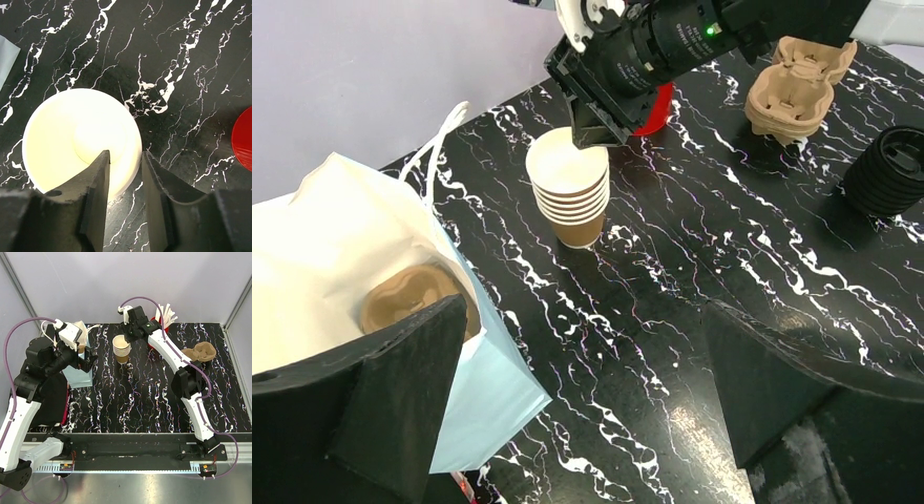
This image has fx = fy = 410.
Work out how far the brown pulp carrier seen at (793,90) is from the camera's viewpoint. I need it in centimetres.
Answer:
60.3 cm.
For this image, determine the depth of the surface at (736,354). I need it in centimetres.
Answer:
11.5 cm.
Measure the brown pulp carrier seen at (793,90) to the bag seen at (494,388), straight line. I need it in centimetres.
Answer:
59.1 cm.
Where along the depth axis is the surface at (894,252), counting from the camera (centimetres)?
Answer:
53.1 cm.
Hey, which is nearer the camera, the surface at (523,409) or the bag seen at (494,388)?
Answer:
The bag seen at (494,388).
